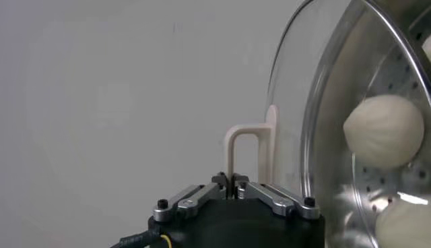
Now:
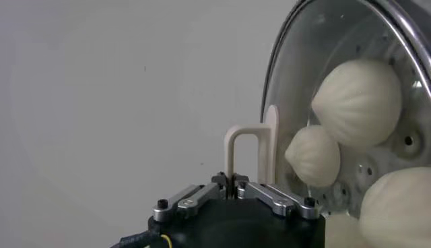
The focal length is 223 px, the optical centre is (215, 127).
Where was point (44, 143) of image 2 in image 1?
[51, 92]
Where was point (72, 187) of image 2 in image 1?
[75, 146]
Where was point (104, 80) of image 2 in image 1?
[129, 33]
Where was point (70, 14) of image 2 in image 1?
out of view
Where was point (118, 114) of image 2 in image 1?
[139, 73]
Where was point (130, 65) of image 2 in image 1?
[161, 21]
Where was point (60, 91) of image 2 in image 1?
[79, 38]
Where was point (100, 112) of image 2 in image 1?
[118, 67]
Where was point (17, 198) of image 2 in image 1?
[14, 149]
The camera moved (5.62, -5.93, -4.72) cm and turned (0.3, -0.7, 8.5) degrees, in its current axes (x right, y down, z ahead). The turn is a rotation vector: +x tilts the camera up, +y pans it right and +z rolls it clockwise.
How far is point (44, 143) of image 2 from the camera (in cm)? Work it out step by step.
In image 1: (51, 92)
Lens distortion: small
With the camera's turn undone = (51, 92) rotated by (-0.3, 0.7, -8.5) degrees = (52, 118)
Disparity in y = 118 − 143 = -25 px
Pixels from centre = 118 − 127 = -9 px
Depth = (focal length × move down − pixels from centre × move ahead) / disparity = (223 × (-5.93) − (-9) × (-4.72)) / (-25) = (-1322.39 − 42.48) / (-25) = -1364.87 / (-25) = 54.6 cm
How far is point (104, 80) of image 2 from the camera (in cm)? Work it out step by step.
In image 1: (129, 33)
Lens distortion: small
With the camera's turn undone = (129, 33) rotated by (-0.3, 0.7, -8.5) degrees = (120, 48)
Disparity in y = 48 − 80 = -32 px
Pixels from centre = 48 − 127 = -79 px
Depth = (focal length × move down − pixels from centre × move ahead) / disparity = (223 × (-5.93) − (-79) × (-4.72)) / (-32) = (-1322.39 − 372.88) / (-32) = -1695.27 / (-32) = 53.0 cm
